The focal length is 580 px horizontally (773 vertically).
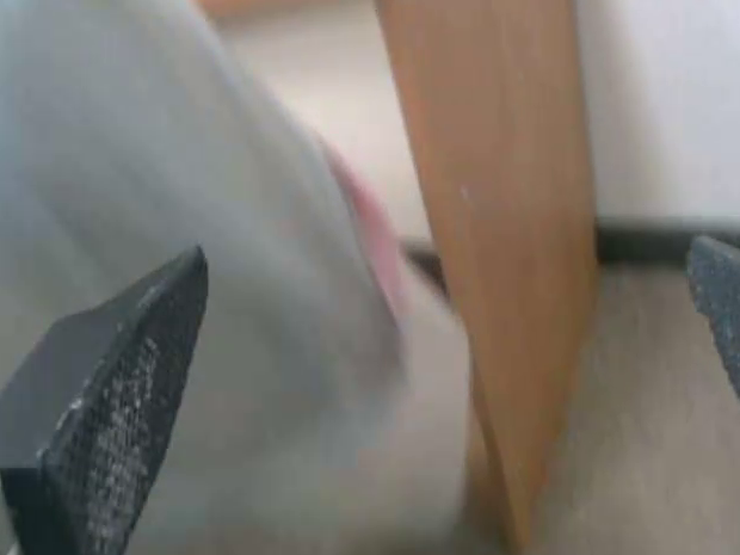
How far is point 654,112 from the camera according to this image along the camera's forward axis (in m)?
0.62

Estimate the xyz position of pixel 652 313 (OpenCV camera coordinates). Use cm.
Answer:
(33.5, 3.2, 67.4)

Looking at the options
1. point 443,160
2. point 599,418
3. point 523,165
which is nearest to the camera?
point 443,160

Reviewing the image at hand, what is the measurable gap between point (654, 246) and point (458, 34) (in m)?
0.43

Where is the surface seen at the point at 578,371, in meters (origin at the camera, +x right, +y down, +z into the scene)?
(0.242, 0.082, 0.666)

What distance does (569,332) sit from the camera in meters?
0.64

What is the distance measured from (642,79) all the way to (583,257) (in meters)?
0.17

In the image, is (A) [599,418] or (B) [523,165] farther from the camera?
(A) [599,418]

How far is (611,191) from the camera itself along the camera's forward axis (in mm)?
698

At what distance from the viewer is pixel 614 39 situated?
0.60m

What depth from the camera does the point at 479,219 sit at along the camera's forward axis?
1.428ft

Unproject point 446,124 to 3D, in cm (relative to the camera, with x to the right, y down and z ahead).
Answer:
(5.2, -7.8, 38.7)

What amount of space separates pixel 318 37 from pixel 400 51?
0.06m

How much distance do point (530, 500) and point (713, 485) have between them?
0.17m

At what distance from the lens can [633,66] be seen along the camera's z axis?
0.61 m

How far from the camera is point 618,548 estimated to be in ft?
1.75

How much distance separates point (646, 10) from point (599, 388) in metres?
0.31

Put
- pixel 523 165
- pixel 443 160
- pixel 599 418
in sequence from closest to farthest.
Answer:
pixel 443 160
pixel 523 165
pixel 599 418

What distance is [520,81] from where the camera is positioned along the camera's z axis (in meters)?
0.49

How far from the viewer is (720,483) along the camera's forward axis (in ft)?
1.74

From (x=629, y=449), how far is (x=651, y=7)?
1.115ft

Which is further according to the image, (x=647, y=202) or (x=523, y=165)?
(x=647, y=202)

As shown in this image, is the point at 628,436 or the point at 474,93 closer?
the point at 474,93
